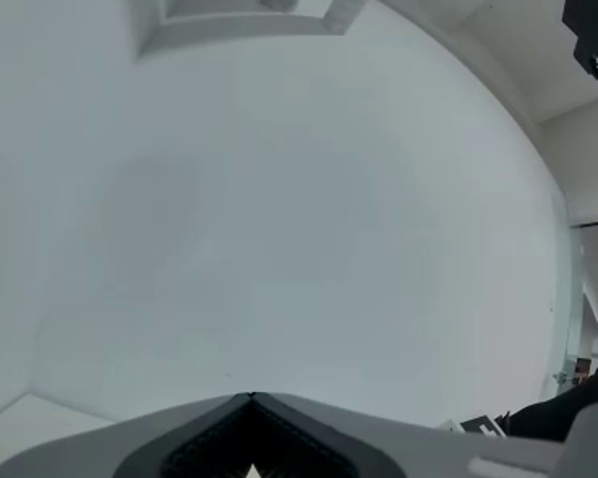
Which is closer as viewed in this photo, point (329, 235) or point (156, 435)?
point (156, 435)

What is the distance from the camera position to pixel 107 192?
1.236ft

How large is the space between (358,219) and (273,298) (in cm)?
27.3

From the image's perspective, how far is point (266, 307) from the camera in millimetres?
461

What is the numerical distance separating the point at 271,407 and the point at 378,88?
2.793ft

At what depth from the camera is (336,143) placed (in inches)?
23.33

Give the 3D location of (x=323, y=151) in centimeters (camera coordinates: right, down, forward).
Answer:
(5.9, -20.4, 57.3)

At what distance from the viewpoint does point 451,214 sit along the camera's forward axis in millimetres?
731

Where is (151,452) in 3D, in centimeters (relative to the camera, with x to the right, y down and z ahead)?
(-4.0, 6.0, 4.5)

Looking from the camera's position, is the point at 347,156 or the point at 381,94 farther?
the point at 381,94

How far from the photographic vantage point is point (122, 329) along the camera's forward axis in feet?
1.143

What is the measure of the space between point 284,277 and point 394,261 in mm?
293

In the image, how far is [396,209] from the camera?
632mm

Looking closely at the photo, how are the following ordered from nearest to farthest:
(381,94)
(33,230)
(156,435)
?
(156,435)
(33,230)
(381,94)

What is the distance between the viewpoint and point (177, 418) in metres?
0.067

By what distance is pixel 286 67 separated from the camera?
0.584m

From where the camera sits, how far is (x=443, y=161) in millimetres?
762

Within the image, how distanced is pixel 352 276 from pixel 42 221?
64.8cm

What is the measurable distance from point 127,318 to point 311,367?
15.16 inches

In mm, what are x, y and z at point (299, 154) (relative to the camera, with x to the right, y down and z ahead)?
(3, -188, 546)

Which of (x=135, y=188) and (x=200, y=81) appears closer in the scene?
(x=135, y=188)

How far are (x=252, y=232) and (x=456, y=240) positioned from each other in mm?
632

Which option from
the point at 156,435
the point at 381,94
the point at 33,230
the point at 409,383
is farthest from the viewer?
the point at 381,94
